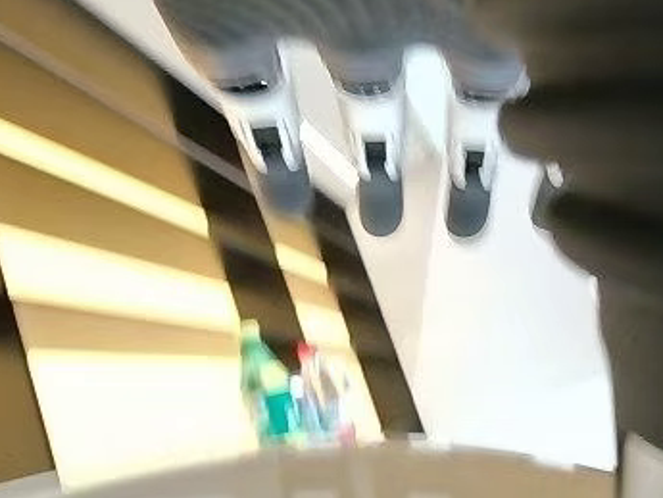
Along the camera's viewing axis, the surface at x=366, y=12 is 96 millimeters out.
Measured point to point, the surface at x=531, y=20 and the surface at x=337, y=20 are 42 millimeters apart.
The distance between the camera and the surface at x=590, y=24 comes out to 57 millimeters.
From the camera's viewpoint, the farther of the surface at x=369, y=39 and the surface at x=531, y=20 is the surface at x=369, y=39.
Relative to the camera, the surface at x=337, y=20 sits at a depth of 98 millimeters.
